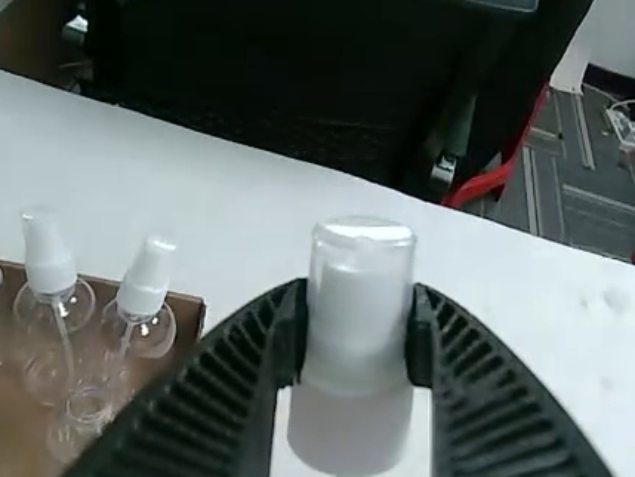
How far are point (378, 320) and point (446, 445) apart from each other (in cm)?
4.3

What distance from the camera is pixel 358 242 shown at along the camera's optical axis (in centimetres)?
13.3

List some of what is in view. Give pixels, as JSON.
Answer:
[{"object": "black chair", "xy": [323, 12]}, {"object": "box", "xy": [178, 310]}]

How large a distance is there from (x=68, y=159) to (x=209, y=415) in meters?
0.515

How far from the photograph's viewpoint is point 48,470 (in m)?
0.403

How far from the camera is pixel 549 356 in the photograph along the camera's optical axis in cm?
53.6

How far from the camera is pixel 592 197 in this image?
1814 mm

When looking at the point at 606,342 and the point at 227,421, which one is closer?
the point at 227,421

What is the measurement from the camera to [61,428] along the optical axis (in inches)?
16.29

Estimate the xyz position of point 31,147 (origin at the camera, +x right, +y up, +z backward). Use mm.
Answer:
(-233, 75, -573)

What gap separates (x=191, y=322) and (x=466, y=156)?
17.32 inches

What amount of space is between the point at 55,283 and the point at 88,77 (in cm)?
49.2

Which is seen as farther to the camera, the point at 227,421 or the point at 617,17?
the point at 617,17

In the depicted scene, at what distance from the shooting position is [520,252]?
61.6 cm

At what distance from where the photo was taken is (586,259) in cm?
62.9

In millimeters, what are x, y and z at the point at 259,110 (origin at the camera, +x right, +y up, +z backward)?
(-56, 126, -663)

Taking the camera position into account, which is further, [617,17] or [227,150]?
[617,17]

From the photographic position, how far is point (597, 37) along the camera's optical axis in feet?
6.731
